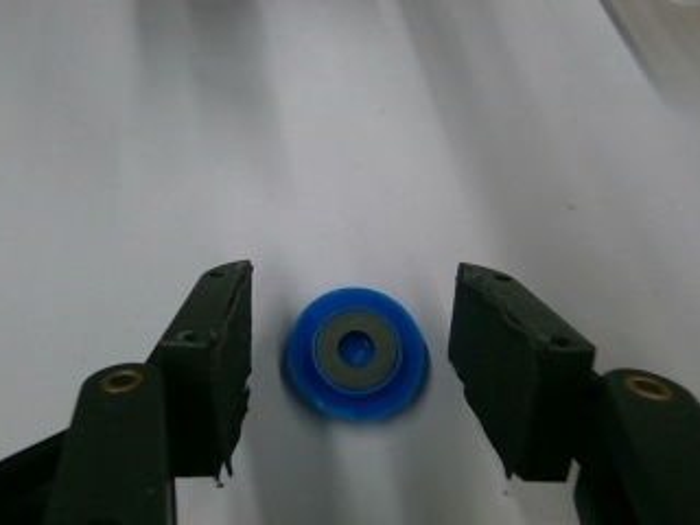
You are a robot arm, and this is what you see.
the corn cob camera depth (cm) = not in this picture
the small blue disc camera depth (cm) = 10.3
